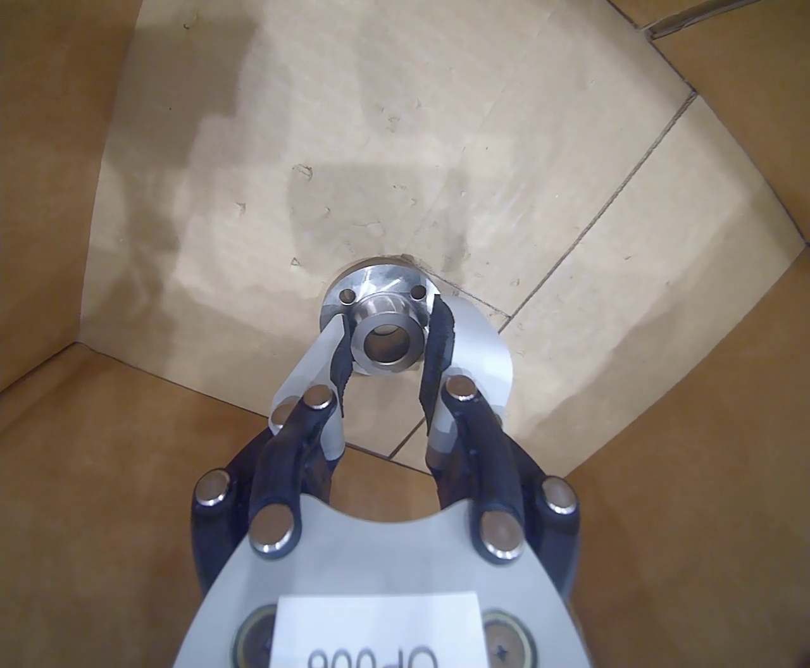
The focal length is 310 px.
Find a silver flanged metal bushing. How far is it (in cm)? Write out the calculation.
Position in the image: (386, 298)
Endpoints: (361, 372), (390, 258)
Size in the image = √((390 − 361)² + (372 − 258)²) = 118 px
Physical size ≈ 4.8 cm
Depth = focal length × physical size ÷ size in the image = 310 × 4.8 ÷ 118 = 12.6 cm
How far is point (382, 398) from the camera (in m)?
0.161
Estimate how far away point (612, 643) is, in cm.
13.2
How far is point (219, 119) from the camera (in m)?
0.101
